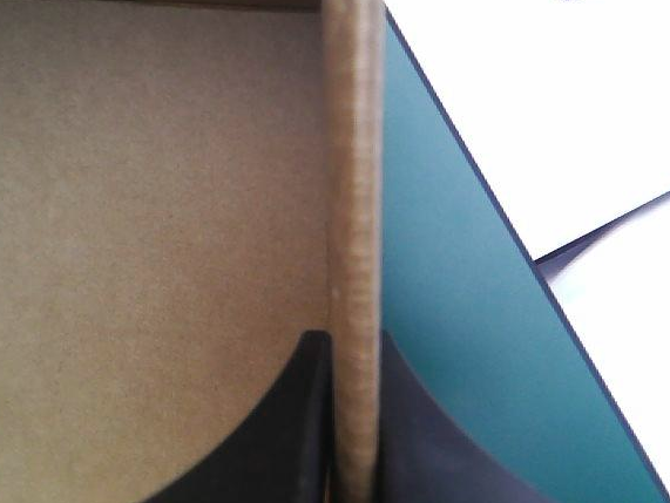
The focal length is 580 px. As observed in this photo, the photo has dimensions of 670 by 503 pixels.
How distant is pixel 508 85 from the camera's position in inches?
10.94

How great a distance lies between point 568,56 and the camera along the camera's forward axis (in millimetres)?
275

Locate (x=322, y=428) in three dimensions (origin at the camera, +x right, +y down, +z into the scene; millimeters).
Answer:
(-2, 27, 90)

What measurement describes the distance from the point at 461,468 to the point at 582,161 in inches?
9.51

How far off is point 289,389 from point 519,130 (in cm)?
22.5

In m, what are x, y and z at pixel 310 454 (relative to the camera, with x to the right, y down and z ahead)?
(-0.003, 0.027, 0.079)

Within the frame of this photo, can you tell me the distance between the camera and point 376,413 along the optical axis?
0.09 metres

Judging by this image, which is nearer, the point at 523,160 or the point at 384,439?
the point at 384,439

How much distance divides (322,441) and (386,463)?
0.02 meters

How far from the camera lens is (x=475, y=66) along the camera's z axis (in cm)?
27.8

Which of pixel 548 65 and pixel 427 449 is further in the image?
pixel 548 65

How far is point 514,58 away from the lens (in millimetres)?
277

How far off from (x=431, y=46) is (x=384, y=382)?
222mm

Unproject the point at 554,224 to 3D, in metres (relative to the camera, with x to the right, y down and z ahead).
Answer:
(0.107, -0.013, 0.282)

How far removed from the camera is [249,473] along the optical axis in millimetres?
72

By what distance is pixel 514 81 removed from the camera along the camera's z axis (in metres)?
0.28

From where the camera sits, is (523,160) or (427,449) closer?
(427,449)

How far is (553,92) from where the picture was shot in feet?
0.91

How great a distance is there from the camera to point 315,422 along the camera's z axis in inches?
3.40
